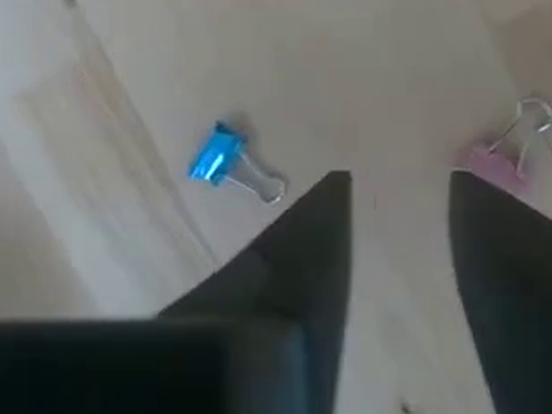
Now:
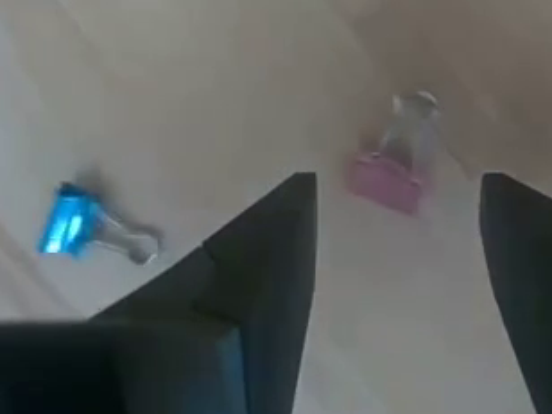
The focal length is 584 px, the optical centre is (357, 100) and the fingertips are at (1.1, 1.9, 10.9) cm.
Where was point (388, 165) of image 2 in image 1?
[498, 160]
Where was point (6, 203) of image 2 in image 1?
[165, 129]
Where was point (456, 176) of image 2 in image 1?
out of view
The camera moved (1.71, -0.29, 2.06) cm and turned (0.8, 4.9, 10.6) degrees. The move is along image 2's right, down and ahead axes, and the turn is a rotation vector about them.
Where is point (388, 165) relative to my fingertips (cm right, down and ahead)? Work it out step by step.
Match in image 1: (498, 160)
Lens distortion: small
Corrected for the turn = (498, 160) rotated by (-0.8, -4.9, -10.6) degrees = (456, 145)
Shift in x = 456 - 388 = 68 px
Pixels from centre = 456 - 357 = 99 px
Depth = (focal length × move right - pixels from centre × move ahead) / shift = (584 × 1.71 - 99 × 2.06) / 68 = (998.64 - 203.94) / 68 = 794.7 / 68 = 11.7 cm
Right of the camera = (x - centre x) × depth / focal length = (388 - 357) × 11.7 / 584 = 0.6 cm
Down from the camera = (y - centre y) × depth / focal length = (165 - 100) × 11.7 / 584 = 1.3 cm
From the fingertips = (right, down, depth) - fingertips = (0.6, 1.3, 11.7) - (1.1, 1.9, 10.9) = (-0.5, -0.6, 0.8) cm
Would the fingertips close on that exact spot? maybe
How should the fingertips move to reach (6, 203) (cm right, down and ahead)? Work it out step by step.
Match in image 1: (165, 129)
Lens distortion: small
Corrected for the turn = (165, 129) rotated by (-0.8, -4.9, -10.6) degrees = (118, 179)
Shift in x = 118 - 6 = 112 px
Pixels from centre = 118 - 357 = -239 px
Depth = (focal length × move right - pixels from centre × move ahead) / shift = (584 × 1.71 - (-239) × 2.06) / 112 = (998.64 - (-492.34)) / 112 = 1490.98 / 112 = 13.3 cm
Right of the camera = (x - centre x) × depth / focal length = (6 - 357) × 13.3 / 584 = -8.0 cm
Down from the camera = (y - centre y) × depth / focal length = (203 - 100) × 13.3 / 584 = 2.3 cm
From the fingertips = (right, down, depth) - fingertips = (-8.0, 2.3, 13.3) - (1.1, 1.9, 10.9) = (-9.1, 0.4, 2.4) cm
Would the fingertips close on that exact spot? no
